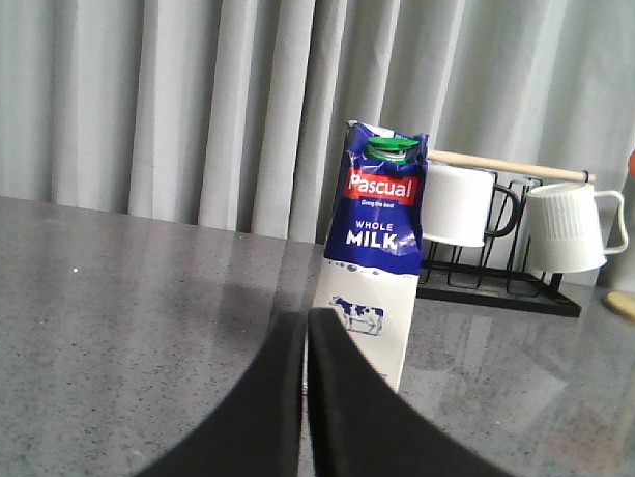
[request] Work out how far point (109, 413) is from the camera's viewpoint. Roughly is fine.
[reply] Roughly 33 cm.
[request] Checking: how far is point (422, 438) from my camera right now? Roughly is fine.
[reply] Its depth is about 7 cm.
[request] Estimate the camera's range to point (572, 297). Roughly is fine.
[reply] Somewhere near 75 cm.
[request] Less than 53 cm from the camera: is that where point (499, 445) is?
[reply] yes
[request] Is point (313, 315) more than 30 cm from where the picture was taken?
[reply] no
